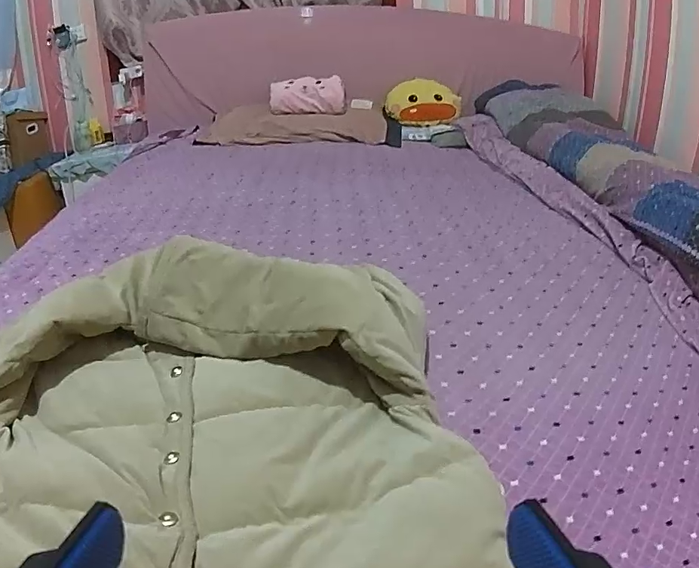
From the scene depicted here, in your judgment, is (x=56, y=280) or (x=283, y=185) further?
(x=283, y=185)

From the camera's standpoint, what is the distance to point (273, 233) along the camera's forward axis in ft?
3.01

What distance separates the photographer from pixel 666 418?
50.5 cm

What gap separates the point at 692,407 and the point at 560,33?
6.366 feet

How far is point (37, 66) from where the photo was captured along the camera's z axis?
1.83 m

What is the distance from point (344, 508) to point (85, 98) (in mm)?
2365

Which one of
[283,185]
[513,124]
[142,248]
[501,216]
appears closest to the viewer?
[142,248]

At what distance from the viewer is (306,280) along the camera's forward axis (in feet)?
1.64

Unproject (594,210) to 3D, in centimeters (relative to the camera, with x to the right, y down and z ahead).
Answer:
(59.5, -20.0, 102.4)

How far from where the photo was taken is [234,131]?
1.68 meters

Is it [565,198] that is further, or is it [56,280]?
[565,198]

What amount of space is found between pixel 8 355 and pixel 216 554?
33.9cm

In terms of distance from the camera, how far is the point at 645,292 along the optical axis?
790 millimetres

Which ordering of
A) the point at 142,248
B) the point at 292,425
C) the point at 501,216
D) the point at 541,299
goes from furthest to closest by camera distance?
the point at 501,216 → the point at 142,248 → the point at 541,299 → the point at 292,425

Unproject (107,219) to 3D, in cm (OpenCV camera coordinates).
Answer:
(-57.8, -17.6, 102.2)

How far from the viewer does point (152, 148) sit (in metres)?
1.62

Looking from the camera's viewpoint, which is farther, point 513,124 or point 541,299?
point 513,124

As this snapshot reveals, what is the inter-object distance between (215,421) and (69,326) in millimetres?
224

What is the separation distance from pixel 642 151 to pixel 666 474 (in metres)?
1.15

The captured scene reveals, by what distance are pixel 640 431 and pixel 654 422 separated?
1.53 inches

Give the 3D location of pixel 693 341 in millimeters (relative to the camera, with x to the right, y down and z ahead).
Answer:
(600, 67, 647)

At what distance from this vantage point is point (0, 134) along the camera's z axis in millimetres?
1623

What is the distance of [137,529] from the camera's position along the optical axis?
30.2cm
